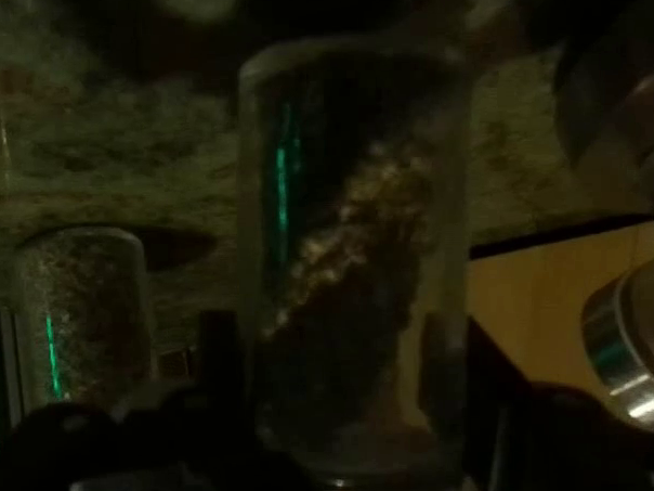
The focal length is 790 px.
So how far away from us is the jar at (360, 280) in this picture?
13.9 cm
What's nearer the camera in this picture, the spot at pixel (282, 288) or the spot at pixel (152, 127)?
the spot at pixel (282, 288)
The spot at pixel (373, 25) or the spot at pixel (23, 34), farther from camera?
the spot at pixel (373, 25)
I'd like the distance from the camera to the spot at pixel (500, 234).
37.7 cm
In this picture, how far from the camera is the spot at pixel (488, 140)?
25.3 cm
How far from the spot at pixel (488, 140) is the jar at (360, 280)?
12.7 cm
